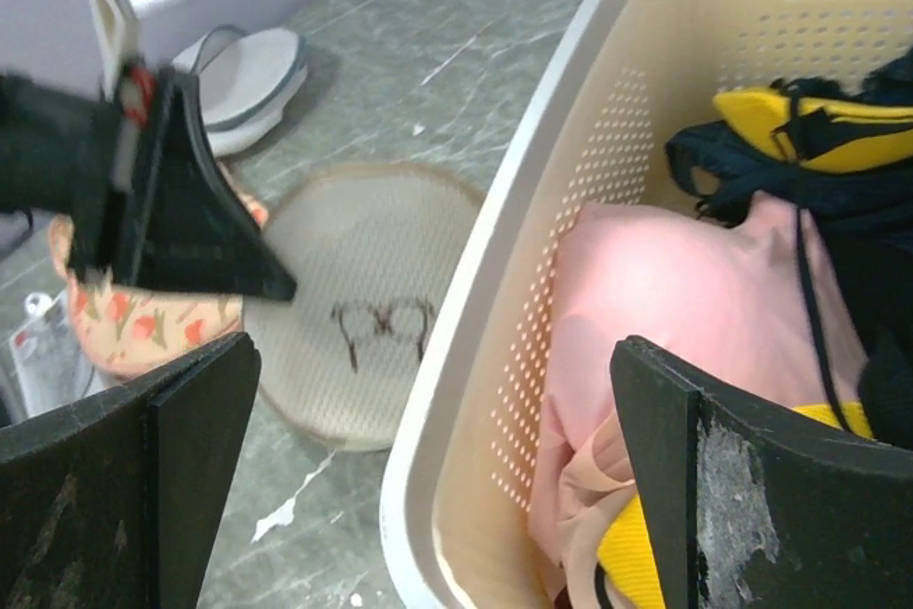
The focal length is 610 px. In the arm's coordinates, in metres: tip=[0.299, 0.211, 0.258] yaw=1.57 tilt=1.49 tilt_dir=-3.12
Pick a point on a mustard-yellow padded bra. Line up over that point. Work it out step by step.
Mustard-yellow padded bra: at (629, 567)
Spot straight below the gripper: (545, 503)
Error right in the picture ~ 0.031 m
Error up in the picture ~ -0.027 m
Picture right, in the arm's axes = (cos(yaw), sin(yaw)) = (cos(1.57), sin(1.57)) = (0.001, 1.000)
Picture up, in the arm's axes = (-sin(yaw), cos(yaw)) = (-1.000, 0.001)
Move = error right * picture right + error up * picture up = 0.031 * (0.001, 1.000) + (-0.027) * (-1.000, 0.001) = (0.027, 0.031) m
Target = tip + move = (0.299, 0.211) + (0.027, 0.031) = (0.326, 0.242) m
Length of the move = sqrt(0.027**2 + 0.031**2) = 0.041 m
Lined up already (within 0.02 m)? 0.041 >= 0.02, so no
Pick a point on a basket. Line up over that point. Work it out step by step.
Basket: at (694, 27)
Spot straight below the gripper: (545, 503)
Error right in the picture ~ 0.118 m
Error up in the picture ~ 0.259 m
Picture right, in the arm's axes = (cos(yaw), sin(yaw)) = (cos(1.57), sin(1.57)) = (0.001, 1.000)
Picture up, in the arm's axes = (-sin(yaw), cos(yaw)) = (-1.000, 0.001)
Move = error right * picture right + error up * picture up = 0.118 * (0.001, 1.000) + 0.259 * (-1.000, 0.001) = (-0.259, 0.118) m
Target = tip + move = (0.299, 0.211) + (-0.259, 0.118) = (0.040, 0.329) m
Length of the move = sqrt((-0.259)**2 + 0.118**2) = 0.285 m
Lined up already (within 0.02 m)? 0.285 >= 0.02, so no
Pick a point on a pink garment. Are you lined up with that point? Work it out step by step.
Pink garment: at (673, 280)
Spot straight below the gripper: (545, 503)
Error right in the picture ~ 0.070 m
Error up in the picture ~ 0.078 m
Picture right, in the arm's axes = (cos(yaw), sin(yaw)) = (cos(1.57), sin(1.57)) = (0.001, 1.000)
Picture up, in the arm's axes = (-sin(yaw), cos(yaw)) = (-1.000, 0.001)
Move = error right * picture right + error up * picture up = 0.070 * (0.001, 1.000) + 0.078 * (-1.000, 0.001) = (-0.078, 0.070) m
Target = tip + move = (0.299, 0.211) + (-0.078, 0.070) = (0.221, 0.281) m
Length of the move = sqrt((-0.078)**2 + 0.070**2) = 0.105 m
Lined up (within 0.02 m)? 0.105 >= 0.02, so no
